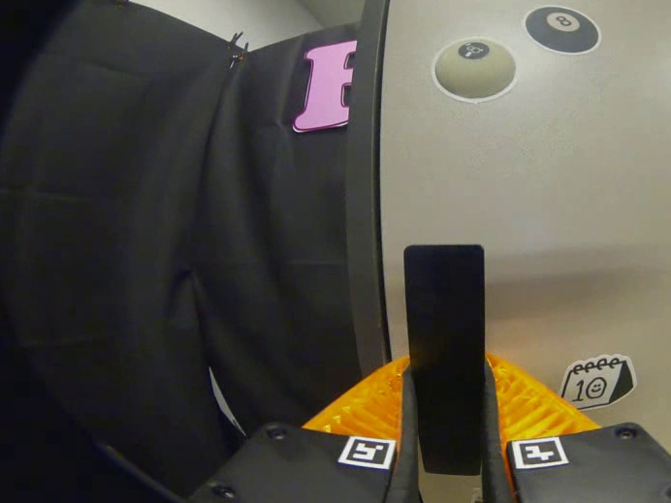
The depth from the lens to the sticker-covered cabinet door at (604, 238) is 10 centimeters.
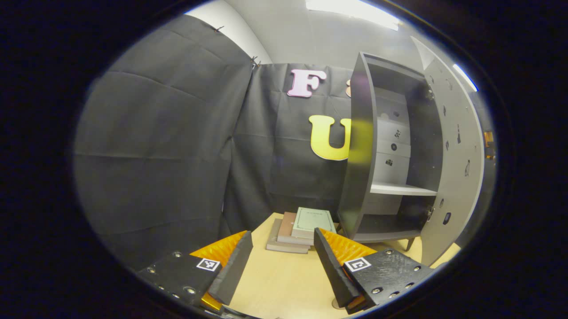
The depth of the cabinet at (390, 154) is 62 centimeters.
